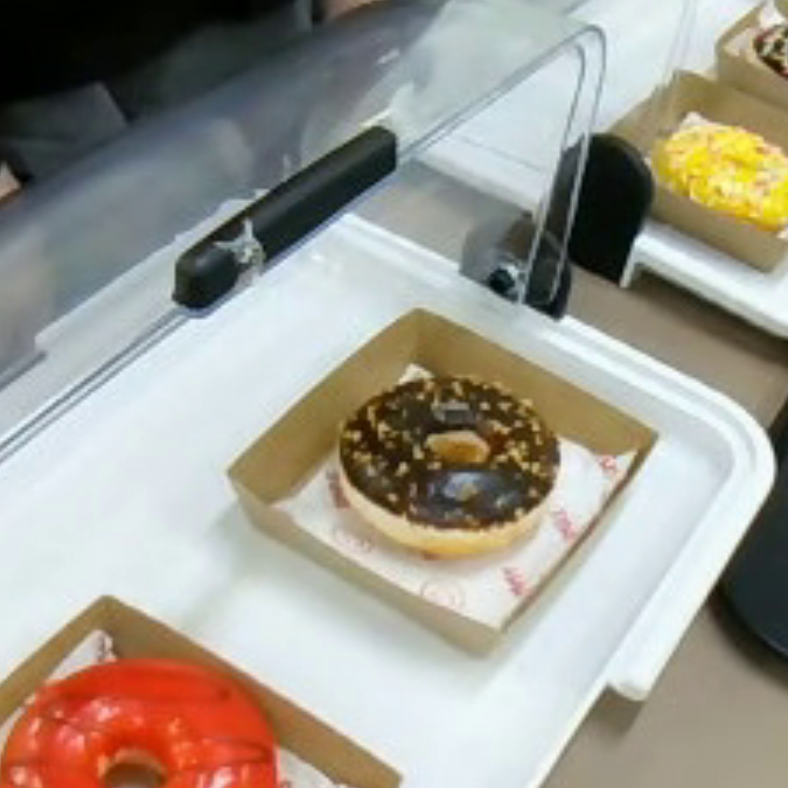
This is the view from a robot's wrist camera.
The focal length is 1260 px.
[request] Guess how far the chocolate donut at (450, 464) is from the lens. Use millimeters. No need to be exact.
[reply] around 524 millimetres
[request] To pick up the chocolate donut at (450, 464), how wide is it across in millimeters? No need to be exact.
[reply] around 93 millimetres
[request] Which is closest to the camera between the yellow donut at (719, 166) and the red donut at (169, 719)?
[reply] the red donut
